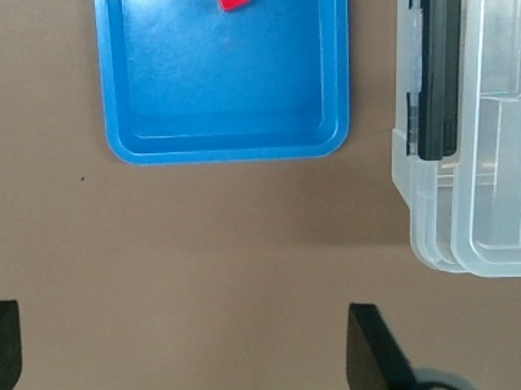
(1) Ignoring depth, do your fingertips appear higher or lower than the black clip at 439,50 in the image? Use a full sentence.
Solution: The fingertips are lower in the image.
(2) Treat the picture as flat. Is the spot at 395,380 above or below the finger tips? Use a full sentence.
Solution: The spot at 395,380 appears below the finger tips in the picture.
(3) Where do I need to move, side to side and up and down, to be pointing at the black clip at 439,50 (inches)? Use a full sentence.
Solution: To center the black clip at 439,50 on the tool axis, the gripper moves 7.3 in to the right and 3.9 in up.
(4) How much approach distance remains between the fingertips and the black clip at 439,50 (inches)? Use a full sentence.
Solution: In the gripper's forward direction, the gap from the tips to the black clip at 439,50 measures 11.3 in.
